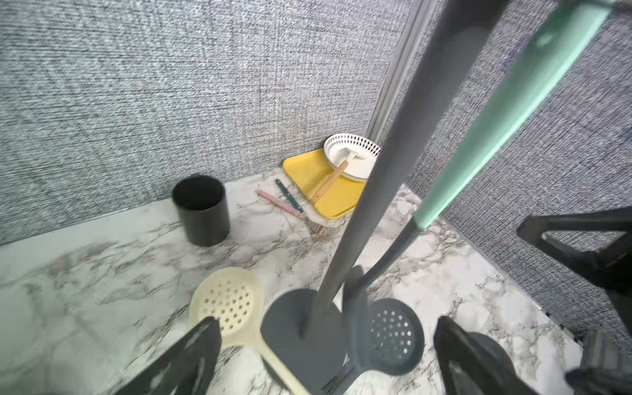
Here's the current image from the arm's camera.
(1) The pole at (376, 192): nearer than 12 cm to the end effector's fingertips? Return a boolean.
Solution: True
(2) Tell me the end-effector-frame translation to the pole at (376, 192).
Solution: Right by 3.0 cm; up by 3.7 cm; forward by 4.9 cm
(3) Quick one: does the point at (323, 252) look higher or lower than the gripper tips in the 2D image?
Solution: Higher
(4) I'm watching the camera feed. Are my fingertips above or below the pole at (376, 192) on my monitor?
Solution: Below
